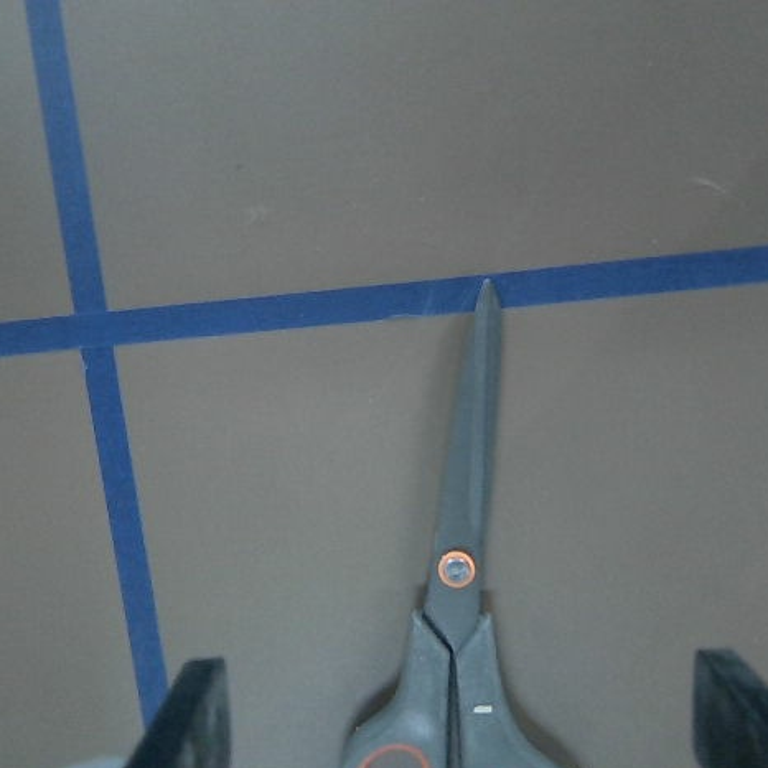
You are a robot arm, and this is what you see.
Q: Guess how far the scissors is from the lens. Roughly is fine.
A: 226 millimeters
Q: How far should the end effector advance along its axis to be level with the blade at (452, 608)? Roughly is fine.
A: 61 millimeters
